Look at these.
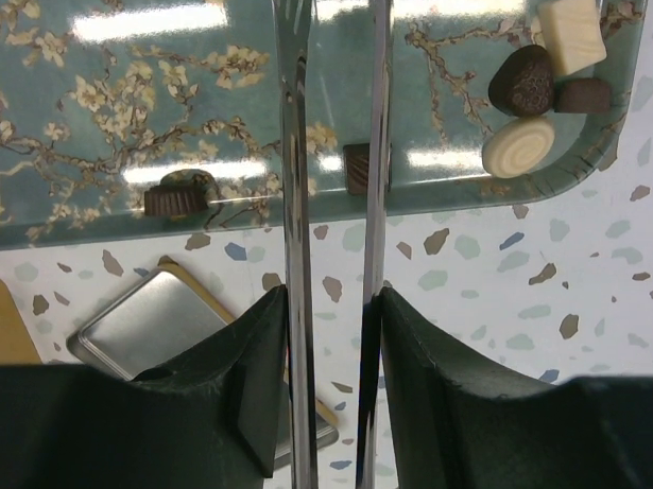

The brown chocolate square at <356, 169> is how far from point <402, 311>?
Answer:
The distance is about 12.2 centimetres.
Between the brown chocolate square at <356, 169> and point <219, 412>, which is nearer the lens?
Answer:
Pretty sure it's point <219, 412>.
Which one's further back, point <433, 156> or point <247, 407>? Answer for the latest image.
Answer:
point <433, 156>
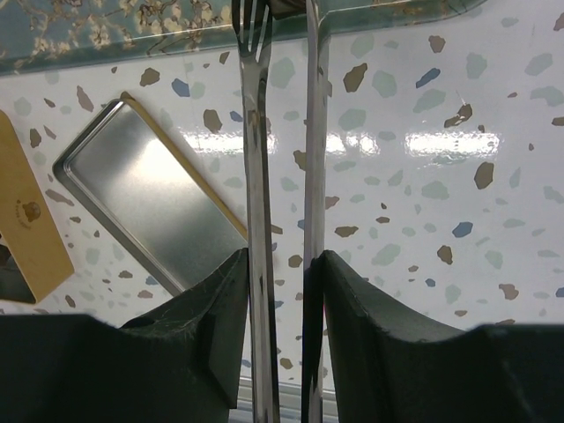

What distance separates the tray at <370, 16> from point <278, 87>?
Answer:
That's roughly 7.4 centimetres.
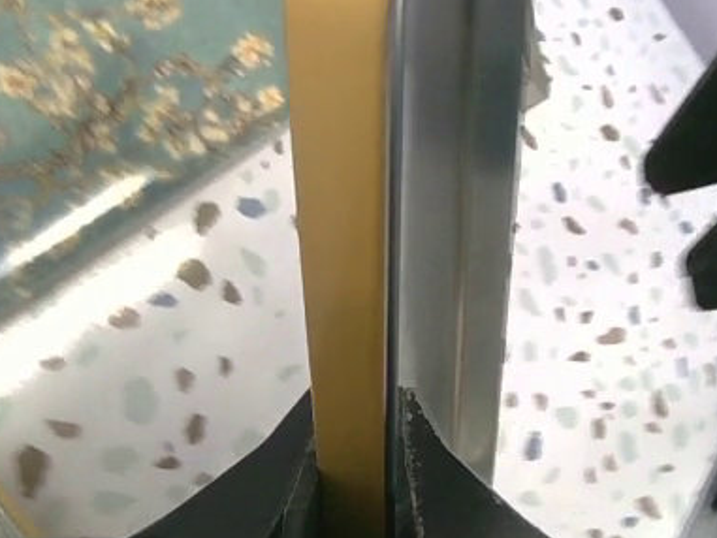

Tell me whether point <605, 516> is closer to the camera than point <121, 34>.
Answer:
No
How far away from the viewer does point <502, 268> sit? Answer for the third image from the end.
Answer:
Somewhere near 26.2 centimetres.
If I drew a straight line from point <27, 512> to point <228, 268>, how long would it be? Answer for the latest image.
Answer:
That's roughly 13.8 centimetres.
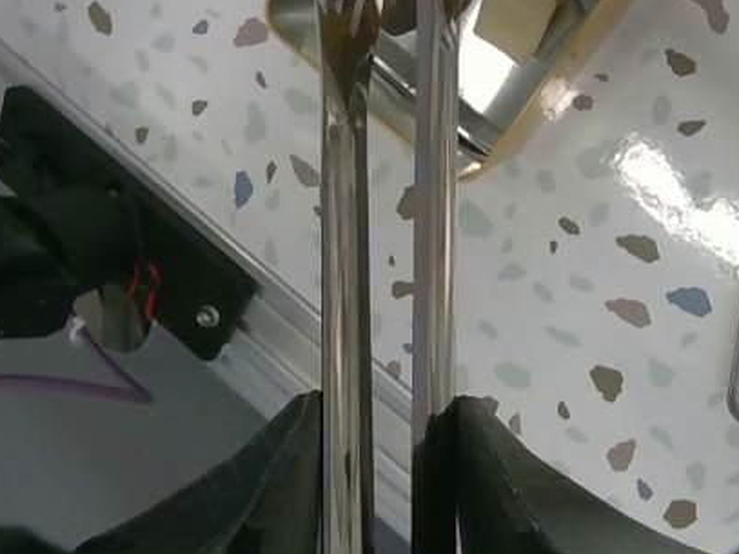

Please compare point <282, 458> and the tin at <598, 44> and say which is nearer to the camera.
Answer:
Point <282, 458> is in front.
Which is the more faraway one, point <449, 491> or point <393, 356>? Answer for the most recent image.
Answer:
Point <393, 356> is more distant.
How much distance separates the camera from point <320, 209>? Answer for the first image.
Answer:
24.0 centimetres.
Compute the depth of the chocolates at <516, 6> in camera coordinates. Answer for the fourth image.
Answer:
27.7 centimetres from the camera.
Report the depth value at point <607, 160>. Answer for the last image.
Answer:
The camera is 30.1 centimetres from point <607, 160>.
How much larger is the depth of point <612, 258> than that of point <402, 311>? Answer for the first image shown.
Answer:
I'd say 13.6 centimetres.
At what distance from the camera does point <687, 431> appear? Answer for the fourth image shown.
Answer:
It's 32.3 centimetres away.
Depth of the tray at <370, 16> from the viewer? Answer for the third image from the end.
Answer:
Depth: 20.0 centimetres.
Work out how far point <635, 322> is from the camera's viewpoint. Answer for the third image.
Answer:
Estimated at 51.6 centimetres.
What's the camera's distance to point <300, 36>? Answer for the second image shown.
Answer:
Estimated at 21.6 centimetres.
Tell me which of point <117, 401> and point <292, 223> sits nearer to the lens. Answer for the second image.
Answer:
Point <117, 401> is nearer the lens.
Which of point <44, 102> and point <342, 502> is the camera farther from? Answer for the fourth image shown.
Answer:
Point <44, 102>, it's more distant.
